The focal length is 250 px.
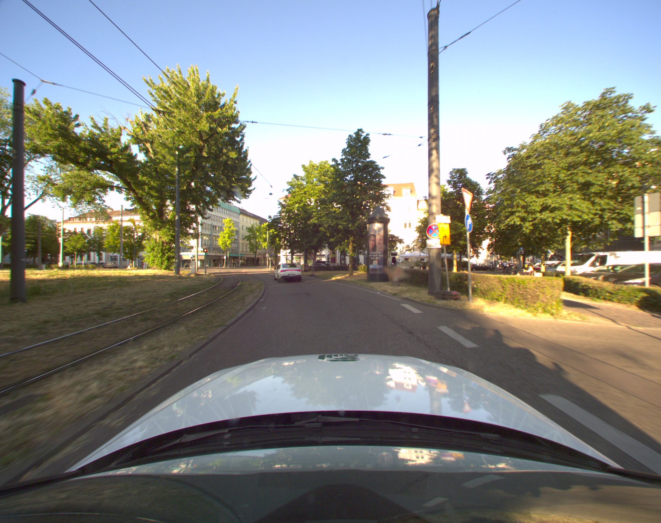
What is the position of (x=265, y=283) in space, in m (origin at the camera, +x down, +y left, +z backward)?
(1.80, 5.47, -19.42)

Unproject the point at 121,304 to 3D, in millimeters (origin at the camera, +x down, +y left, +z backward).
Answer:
(1478, 7278, -8432)

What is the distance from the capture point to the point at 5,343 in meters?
4.77

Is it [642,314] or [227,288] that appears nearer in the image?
[642,314]

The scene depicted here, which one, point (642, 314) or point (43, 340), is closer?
point (43, 340)

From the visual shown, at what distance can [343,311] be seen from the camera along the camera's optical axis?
7.54 metres

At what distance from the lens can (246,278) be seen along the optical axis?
23.4 m

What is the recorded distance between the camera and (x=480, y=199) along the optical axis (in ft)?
69.4

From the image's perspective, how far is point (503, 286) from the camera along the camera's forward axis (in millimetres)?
7661

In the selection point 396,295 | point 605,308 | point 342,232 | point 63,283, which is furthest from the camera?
point 342,232

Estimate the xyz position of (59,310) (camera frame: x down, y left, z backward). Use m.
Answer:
(1.39, 7.78, -6.98)

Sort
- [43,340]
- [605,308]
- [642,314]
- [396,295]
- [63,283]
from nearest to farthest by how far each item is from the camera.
[43,340], [642,314], [605,308], [396,295], [63,283]

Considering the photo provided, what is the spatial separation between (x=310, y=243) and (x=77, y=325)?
80.4 ft

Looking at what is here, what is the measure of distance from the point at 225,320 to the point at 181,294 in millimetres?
6887

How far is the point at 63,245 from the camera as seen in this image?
5065 cm

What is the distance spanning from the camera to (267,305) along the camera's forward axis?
29.7ft

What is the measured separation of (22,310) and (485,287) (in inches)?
546

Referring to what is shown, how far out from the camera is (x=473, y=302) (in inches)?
300

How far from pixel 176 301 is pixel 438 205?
20.9 meters

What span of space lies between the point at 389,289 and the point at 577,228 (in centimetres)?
1260

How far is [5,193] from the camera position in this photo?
41.9 feet

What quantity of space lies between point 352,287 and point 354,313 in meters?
7.11

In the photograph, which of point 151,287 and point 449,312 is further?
point 151,287
